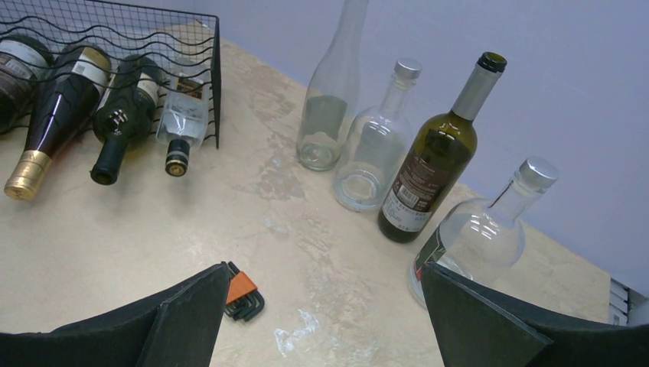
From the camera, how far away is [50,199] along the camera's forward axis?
44.4 centimetres

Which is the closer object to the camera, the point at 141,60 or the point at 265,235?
the point at 265,235

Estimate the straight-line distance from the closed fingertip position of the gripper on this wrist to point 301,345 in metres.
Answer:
0.283

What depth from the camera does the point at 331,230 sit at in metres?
0.512

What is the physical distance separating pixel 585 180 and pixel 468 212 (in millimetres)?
308

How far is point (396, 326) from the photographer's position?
16.81 inches

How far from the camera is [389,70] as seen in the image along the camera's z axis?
0.656 m

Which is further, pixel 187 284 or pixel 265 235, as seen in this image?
pixel 265 235

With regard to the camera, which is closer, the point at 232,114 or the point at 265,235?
the point at 265,235

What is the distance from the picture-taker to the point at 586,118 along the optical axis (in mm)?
500

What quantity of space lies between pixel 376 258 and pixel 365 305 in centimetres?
7.8

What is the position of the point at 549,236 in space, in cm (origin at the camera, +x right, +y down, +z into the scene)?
(40.6, 9.1, 61.1)

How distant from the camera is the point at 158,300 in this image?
9.3 cm

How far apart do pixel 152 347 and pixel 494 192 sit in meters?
0.668

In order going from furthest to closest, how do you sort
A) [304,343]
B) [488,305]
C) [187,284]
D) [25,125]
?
[25,125] → [304,343] → [187,284] → [488,305]

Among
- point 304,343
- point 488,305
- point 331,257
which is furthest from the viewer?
point 331,257

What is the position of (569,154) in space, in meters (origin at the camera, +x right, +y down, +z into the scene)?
(0.389, -0.055, 0.535)

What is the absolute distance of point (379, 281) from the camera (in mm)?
466

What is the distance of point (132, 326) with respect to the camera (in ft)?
0.240

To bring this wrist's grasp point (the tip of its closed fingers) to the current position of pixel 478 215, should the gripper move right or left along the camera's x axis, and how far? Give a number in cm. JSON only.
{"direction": "right", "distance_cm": 16.9}

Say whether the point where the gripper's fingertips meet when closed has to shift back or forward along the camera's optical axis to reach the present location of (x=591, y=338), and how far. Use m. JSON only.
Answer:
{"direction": "back", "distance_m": 0.093}

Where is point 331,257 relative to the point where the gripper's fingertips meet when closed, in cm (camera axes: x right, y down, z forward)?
(0.4, 6.4, 33.2)

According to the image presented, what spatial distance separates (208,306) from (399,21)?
0.616 meters

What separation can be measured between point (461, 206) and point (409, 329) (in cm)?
17.2

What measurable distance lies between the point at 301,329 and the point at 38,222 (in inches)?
14.26

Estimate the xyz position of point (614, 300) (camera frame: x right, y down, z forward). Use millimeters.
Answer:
(482, 191, 556)

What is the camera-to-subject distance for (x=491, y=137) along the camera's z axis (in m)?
0.597
